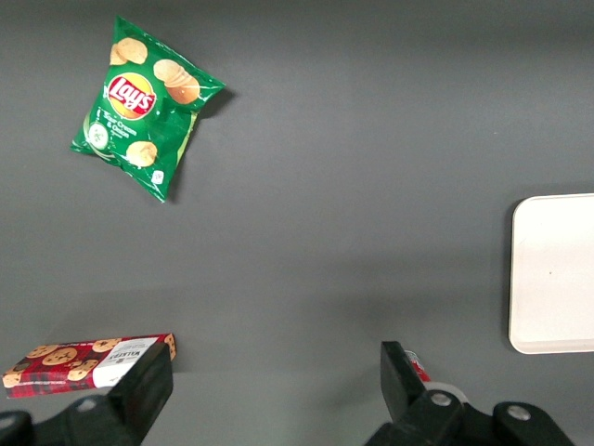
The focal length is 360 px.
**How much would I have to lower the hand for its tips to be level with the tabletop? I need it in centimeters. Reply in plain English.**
I'd estimate 42.6 centimetres.

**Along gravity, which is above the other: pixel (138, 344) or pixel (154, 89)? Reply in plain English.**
Pixel (154, 89) is higher.

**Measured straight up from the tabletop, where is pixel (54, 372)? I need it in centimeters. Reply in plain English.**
It's 8.2 centimetres up.

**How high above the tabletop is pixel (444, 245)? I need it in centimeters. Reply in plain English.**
Its height is 0.0 centimetres.

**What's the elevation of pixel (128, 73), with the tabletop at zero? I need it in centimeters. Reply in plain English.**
Its height is 7.5 centimetres.

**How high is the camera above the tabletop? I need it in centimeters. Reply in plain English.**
The camera is at 57.9 centimetres.

